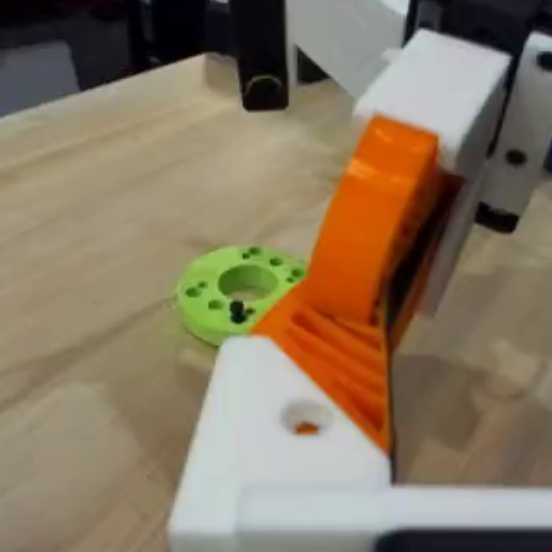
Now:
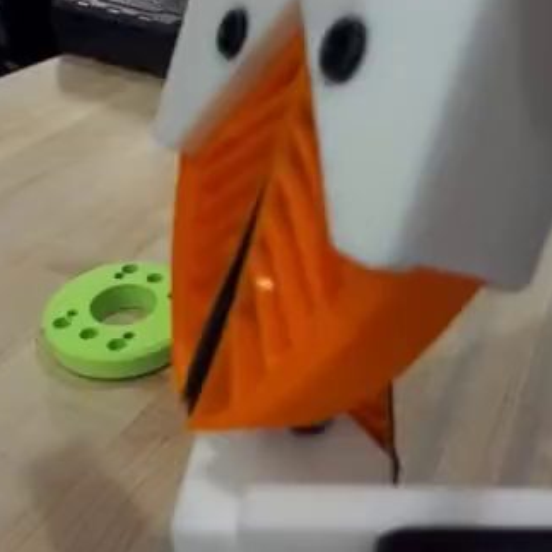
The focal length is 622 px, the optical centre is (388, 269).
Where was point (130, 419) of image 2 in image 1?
hidden
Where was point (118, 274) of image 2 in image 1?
[245, 254]
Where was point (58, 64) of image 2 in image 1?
[205, 60]
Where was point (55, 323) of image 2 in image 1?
[187, 292]
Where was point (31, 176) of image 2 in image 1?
[174, 160]
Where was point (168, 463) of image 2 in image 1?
hidden
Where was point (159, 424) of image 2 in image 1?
hidden
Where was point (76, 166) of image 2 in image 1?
[213, 154]
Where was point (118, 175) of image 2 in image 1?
[250, 165]
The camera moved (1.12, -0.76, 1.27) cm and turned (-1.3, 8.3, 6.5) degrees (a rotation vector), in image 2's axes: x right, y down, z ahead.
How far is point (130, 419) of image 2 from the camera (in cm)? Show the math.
Match in image 1: hidden, so can't triangulate
Depth ~ 33.6 cm
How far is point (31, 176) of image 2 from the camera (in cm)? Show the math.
Match in image 1: (174, 160)
Lens distortion: small
With the camera's turn undone = (174, 160) rotated by (1.3, -8.3, -6.5) degrees = (53, 170)
Shift in x = 53 - 31 = 22 px
Pixels from centre = 53 - 388 = -335 px
Depth = (focal length * move right - pixels from centre * move ahead) / shift = (622 * 1.12 - (-335) * 1.27) / 22 = (696.64 - (-425.45)) / 22 = 1122.09 / 22 = 51.0 cm
